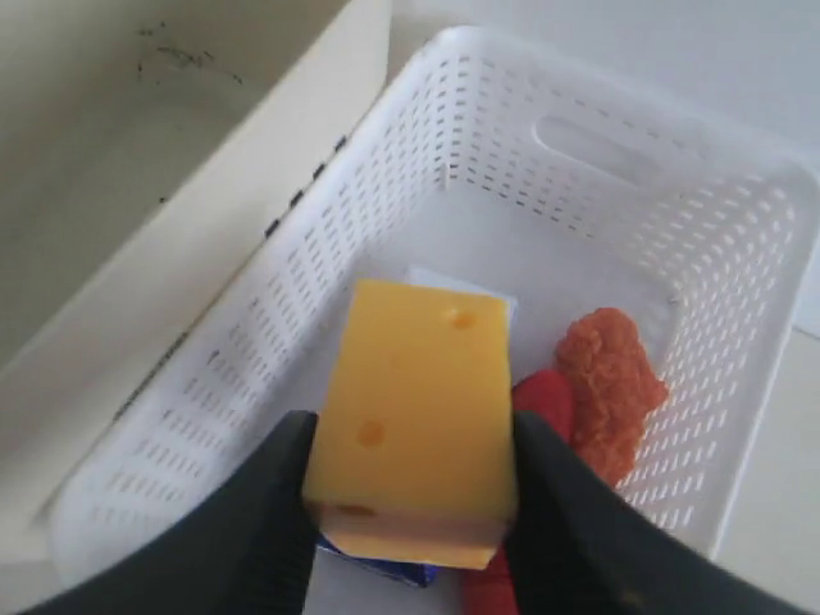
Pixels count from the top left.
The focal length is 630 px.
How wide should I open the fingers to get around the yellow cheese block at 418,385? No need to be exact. 3 cm
